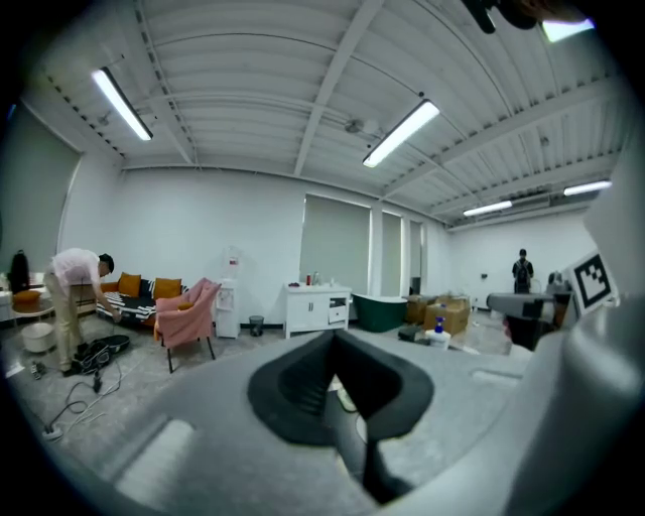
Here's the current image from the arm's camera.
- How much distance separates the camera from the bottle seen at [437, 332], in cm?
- 44.0 centimeters.
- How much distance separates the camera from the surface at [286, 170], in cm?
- 232.0 centimeters.
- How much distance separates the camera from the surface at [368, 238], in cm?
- 310.8 centimeters.
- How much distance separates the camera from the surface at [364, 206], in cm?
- 310.2 centimeters.
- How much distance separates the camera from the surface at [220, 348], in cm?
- 142.7 centimeters.
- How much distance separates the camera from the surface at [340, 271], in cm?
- 279.6 centimeters.
